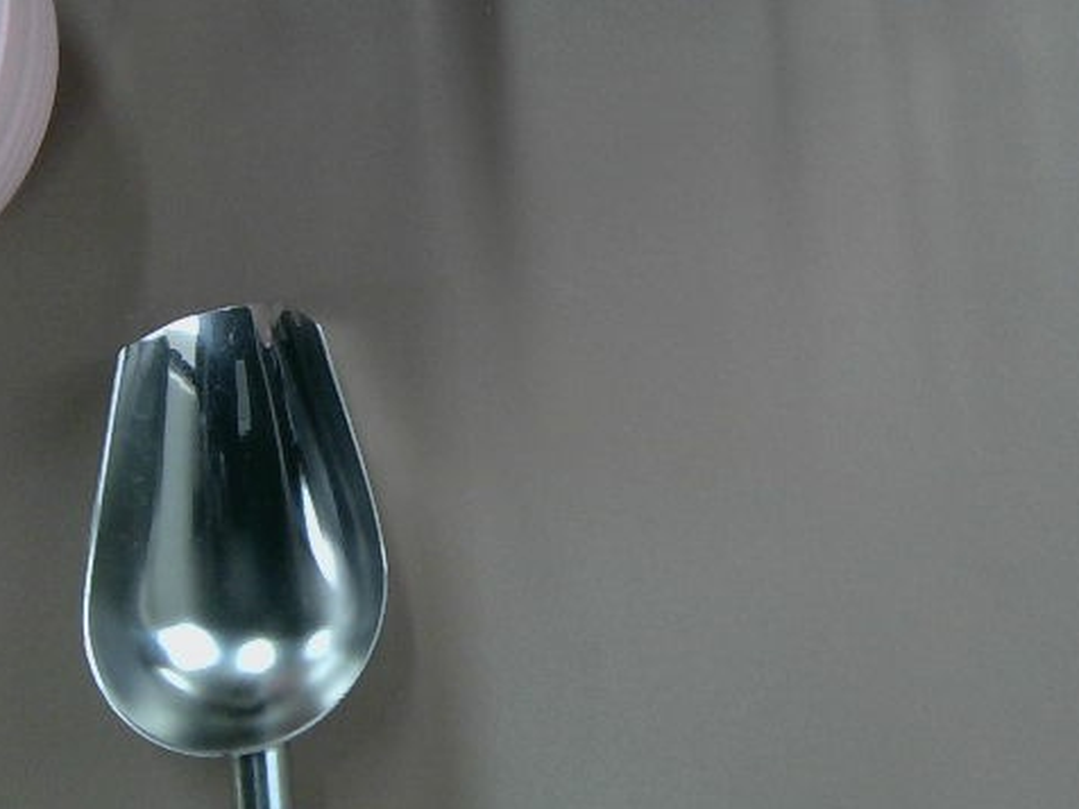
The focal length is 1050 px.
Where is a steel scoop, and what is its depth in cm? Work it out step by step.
Location: (236, 549)
Edge pixels: (216, 754), (267, 312)
Apparent size = √((267 − 216)² + (754 − 312)²) = 445 px
True size ≈ 14.4 cm
Depth = focal length × true size / apparent size = 1050 × 14.4 / 445 = 34.0 cm
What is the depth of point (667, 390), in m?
0.387
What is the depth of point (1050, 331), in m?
0.394
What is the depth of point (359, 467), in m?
0.357
